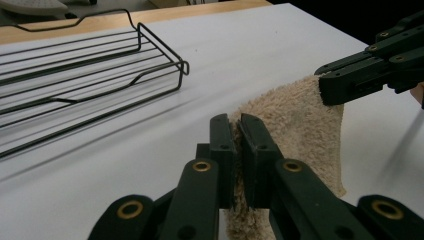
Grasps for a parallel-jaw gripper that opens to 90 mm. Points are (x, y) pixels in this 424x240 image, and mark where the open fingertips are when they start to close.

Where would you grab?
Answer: [[173, 88], [195, 75]]

